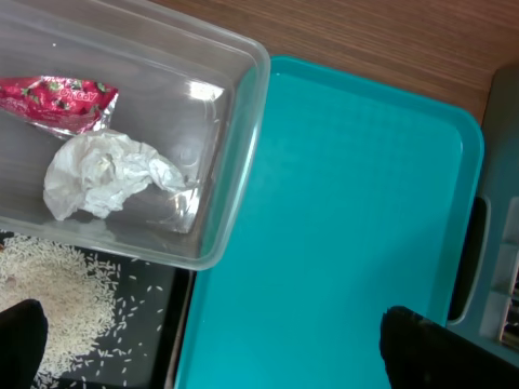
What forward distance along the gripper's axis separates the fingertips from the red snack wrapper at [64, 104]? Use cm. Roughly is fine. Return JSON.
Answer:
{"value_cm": 26}
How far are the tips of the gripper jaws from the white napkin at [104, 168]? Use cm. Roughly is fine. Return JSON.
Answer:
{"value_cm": 26}
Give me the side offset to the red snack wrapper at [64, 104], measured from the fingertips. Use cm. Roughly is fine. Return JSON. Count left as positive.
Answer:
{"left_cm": 14}
